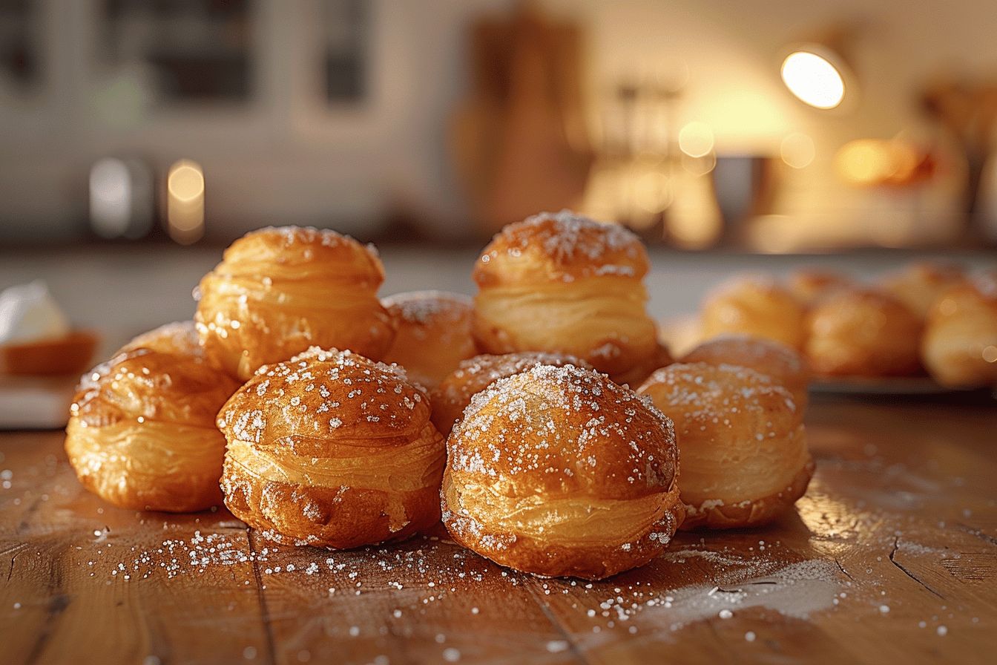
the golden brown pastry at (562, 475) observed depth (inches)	15.9
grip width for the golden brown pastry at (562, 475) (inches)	2.5
